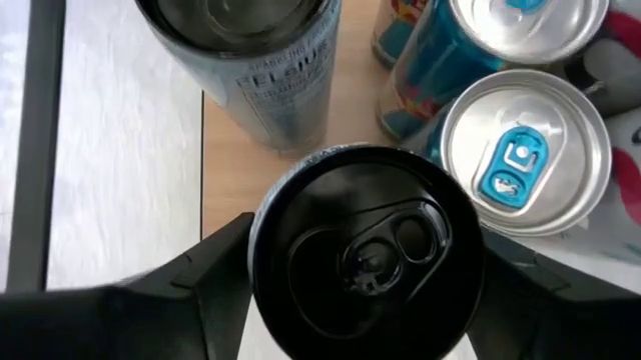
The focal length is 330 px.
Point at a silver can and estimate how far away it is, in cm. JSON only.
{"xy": [517, 141], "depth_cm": 10.2}
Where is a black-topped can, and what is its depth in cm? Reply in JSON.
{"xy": [368, 259], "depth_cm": 7.8}
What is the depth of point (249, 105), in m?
0.109
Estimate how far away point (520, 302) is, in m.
0.067
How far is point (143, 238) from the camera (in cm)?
27.9
